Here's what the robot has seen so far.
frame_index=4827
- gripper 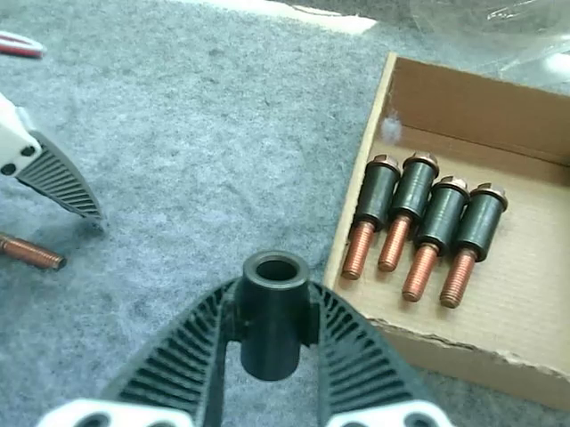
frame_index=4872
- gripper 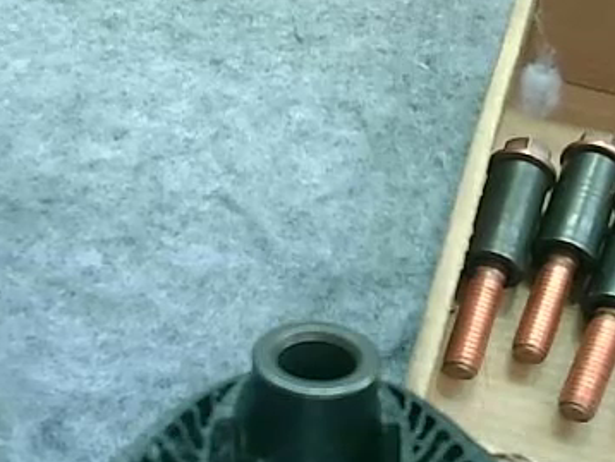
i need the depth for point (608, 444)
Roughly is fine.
The depth is 19 cm.
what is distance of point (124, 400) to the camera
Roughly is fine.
Maybe 20 cm.
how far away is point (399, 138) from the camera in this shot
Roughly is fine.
It's roughly 25 cm from the lens.
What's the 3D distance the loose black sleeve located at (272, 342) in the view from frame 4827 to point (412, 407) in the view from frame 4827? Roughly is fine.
Straight line: 5 cm.
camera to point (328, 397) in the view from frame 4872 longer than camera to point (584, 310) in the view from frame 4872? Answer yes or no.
no
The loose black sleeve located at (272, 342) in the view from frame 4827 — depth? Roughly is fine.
Close to 11 cm.
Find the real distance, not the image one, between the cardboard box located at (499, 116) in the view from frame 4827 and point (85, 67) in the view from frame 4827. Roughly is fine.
About 27 cm apart.
